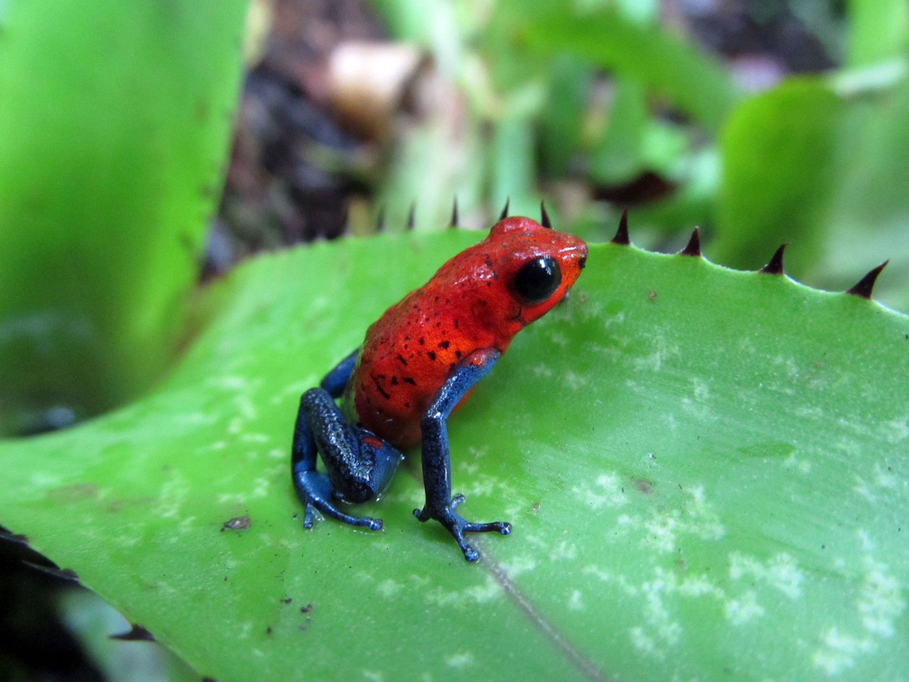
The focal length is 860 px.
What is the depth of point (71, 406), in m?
0.08
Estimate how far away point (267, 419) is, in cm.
5.9
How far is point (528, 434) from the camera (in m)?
0.05
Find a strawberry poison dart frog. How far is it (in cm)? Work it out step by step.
Location: (427, 373)
Edges: (304, 526), (547, 218)
Size in the image = sqrt((547 - 304)^2 + (526 - 218)^2) = 392 px
Actual size: about 2.6 cm
Distance = focal length * actual size / size in the image = 860 * 2.6 / 392 = 5.7 cm
